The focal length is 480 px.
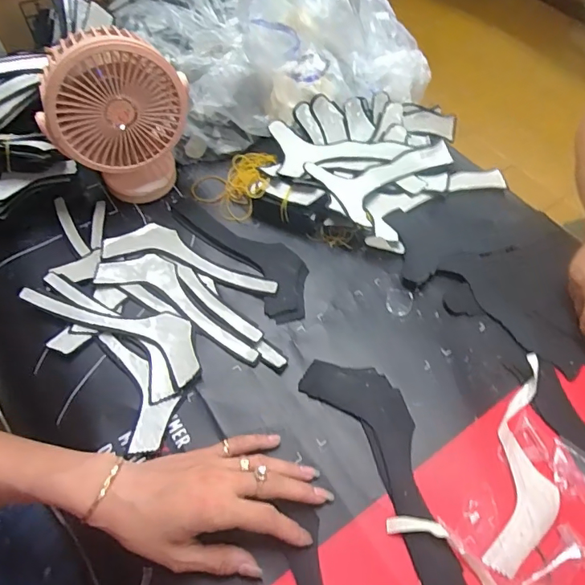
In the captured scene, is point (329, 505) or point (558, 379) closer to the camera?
point (329, 505)

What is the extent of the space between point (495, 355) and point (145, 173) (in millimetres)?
398

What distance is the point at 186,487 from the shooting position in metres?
0.333

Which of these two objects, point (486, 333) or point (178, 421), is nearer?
point (178, 421)

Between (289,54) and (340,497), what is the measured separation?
45.4cm

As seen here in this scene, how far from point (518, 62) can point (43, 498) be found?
1.925m

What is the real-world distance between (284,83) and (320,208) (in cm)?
16.6

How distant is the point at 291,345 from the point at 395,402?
10.6cm

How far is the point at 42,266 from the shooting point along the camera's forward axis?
478mm

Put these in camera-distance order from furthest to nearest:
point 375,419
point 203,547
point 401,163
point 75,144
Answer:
point 401,163 → point 75,144 → point 375,419 → point 203,547

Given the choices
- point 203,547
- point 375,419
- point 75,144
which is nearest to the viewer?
point 203,547

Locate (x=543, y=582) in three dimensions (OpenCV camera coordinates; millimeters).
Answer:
(179, 207, 338)

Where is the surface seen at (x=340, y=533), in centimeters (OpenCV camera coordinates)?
(3.6, 18.1, 35.8)

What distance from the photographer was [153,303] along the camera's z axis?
463 mm

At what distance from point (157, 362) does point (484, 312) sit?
311 mm

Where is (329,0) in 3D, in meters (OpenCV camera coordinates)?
(0.042, -0.332, 0.541)

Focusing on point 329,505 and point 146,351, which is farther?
point 146,351

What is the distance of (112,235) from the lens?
49.3cm

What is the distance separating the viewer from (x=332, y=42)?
21.52 inches

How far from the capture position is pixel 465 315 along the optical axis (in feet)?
1.498

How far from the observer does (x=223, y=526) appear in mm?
324

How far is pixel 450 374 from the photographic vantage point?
0.426 metres

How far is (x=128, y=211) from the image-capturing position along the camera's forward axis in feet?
1.731
